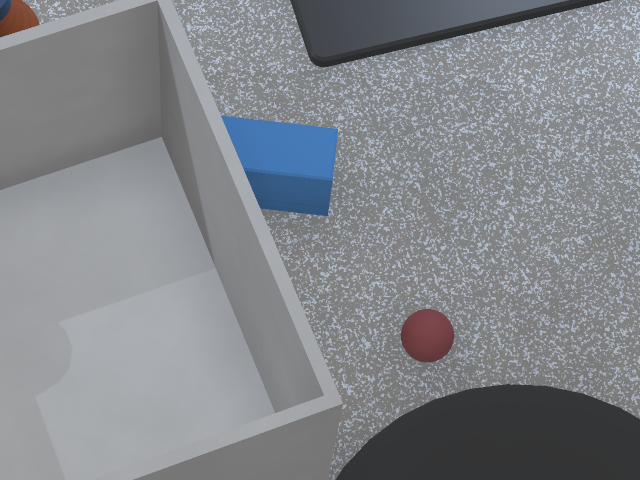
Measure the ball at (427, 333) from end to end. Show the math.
Physical size ≈ 3.1 cm
Edge pixels: (427, 309), (427, 361)
Size in pixels = 361 - 309 = 52 px
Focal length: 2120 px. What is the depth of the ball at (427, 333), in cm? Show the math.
Depth = focal length * physical size / size in pixels = 2120 * 3.1 / 52 = 126.4 cm
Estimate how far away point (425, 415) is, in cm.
123.6
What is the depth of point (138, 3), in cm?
115.9
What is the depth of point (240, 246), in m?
1.17
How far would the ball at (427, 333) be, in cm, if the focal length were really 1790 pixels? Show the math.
Depth = focal length * physical size / size in pixels = 1790 * 3.1 / 52 = 106.7 cm
